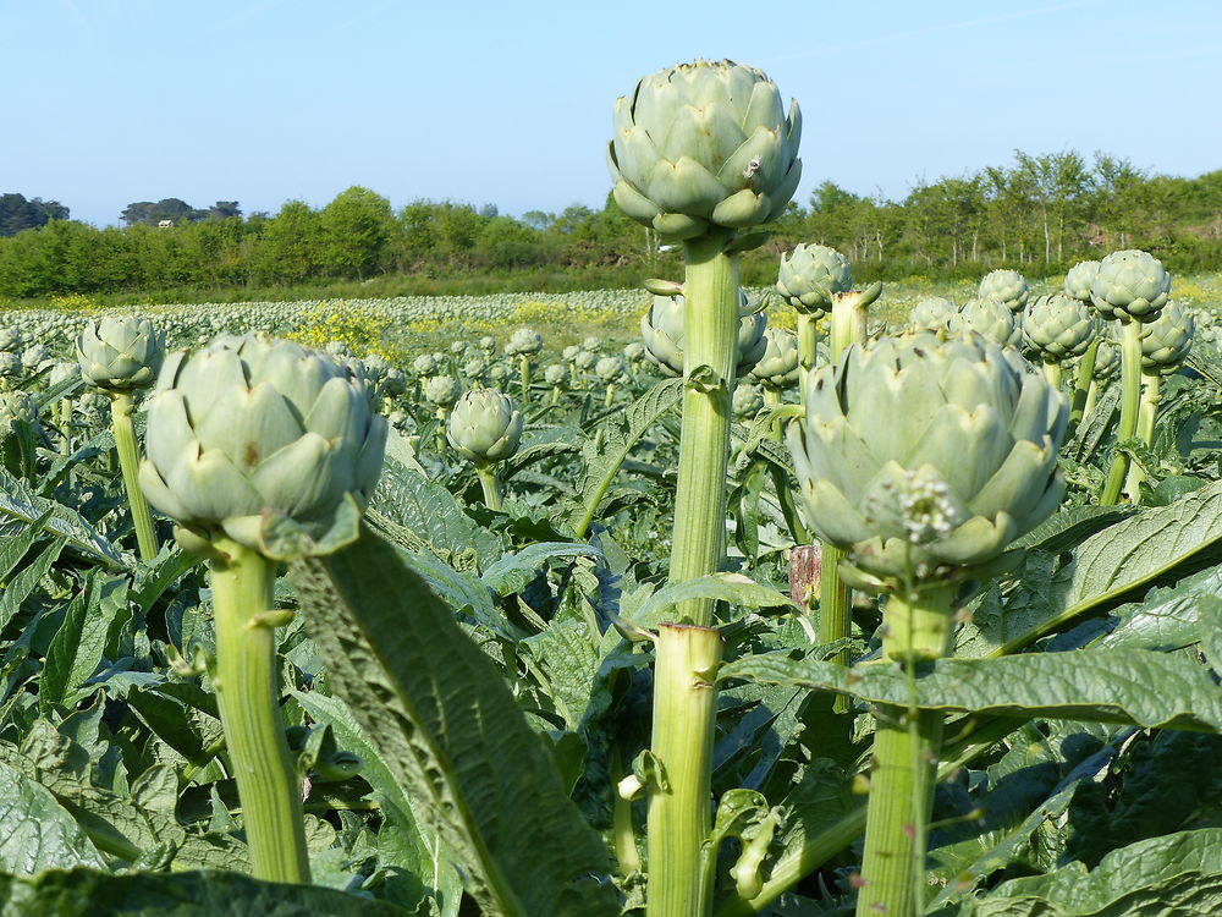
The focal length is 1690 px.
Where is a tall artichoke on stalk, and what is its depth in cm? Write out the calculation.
Location: (258, 510)
Opposite edges: (258, 334), (262, 877)
Span in pixels = √((262 - 258)² + (877 - 334)²) = 543 px
True span ≈ 24.1 cm
Depth = focal length × true span / span in pixels = 1690 × 24.1 / 543 = 75.0 cm
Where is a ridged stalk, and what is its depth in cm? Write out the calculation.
Location: (257, 713)
Opposite edges: (227, 539), (281, 879)
Span in pixels = √((281 - 227)² + (879 - 539)²) = 344 px
True span ≈ 15.4 cm
Depth = focal length × true span / span in pixels = 1690 × 15.4 / 344 = 75.7 cm
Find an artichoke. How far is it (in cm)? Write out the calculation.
Location: (928, 456)
Opposite edges: (805, 503), (1067, 405)
Span in pixels = √((1067 - 805)² + (503 - 405)²) = 280 px
True span ≈ 13.1 cm
Depth = focal length × true span / span in pixels = 1690 × 13.1 / 280 = 79.1 cm
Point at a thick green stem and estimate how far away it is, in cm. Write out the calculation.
Location: (706, 416)
Opposite edges: (695, 621), (714, 236)
Span in pixels = √((714 - 695)² + (621 - 236)²) = 385 px
True span ≈ 22.3 cm
Depth = focal length × true span / span in pixels = 1690 × 22.3 / 385 = 97.9 cm
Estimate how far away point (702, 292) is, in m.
1.00
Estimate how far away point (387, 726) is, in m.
0.75
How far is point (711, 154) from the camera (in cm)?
99.8
